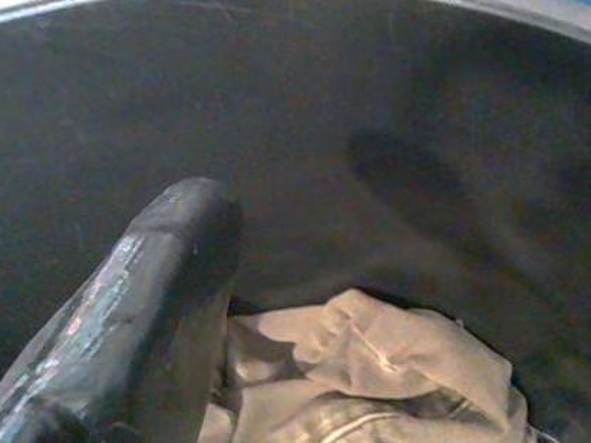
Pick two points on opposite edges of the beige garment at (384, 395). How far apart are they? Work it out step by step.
True span ~ 11.8 cm
Endpoints: (218, 395), (522, 395)
Span in pixels = 522 - 218 = 304 px
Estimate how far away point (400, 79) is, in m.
0.16
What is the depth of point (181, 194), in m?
0.09
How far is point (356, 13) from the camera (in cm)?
14.5
